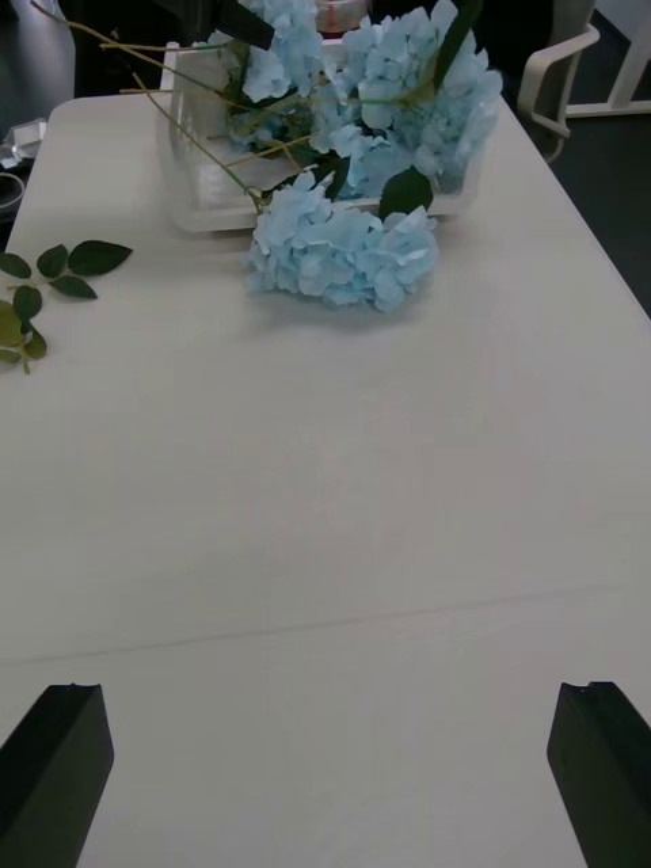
### how long is the dark leaf seen at column 88, row 258
6.4 cm

### The dark leaf seen at column 88, row 258 is how far from the camera?
62.7 cm

### Distance of the blue flower seen at column 301, row 239 from the lens?
53.1 cm

### Distance between the dark leaf seen at column 88, row 258 and the blue flower seen at column 301, row 239 please
27.3 cm

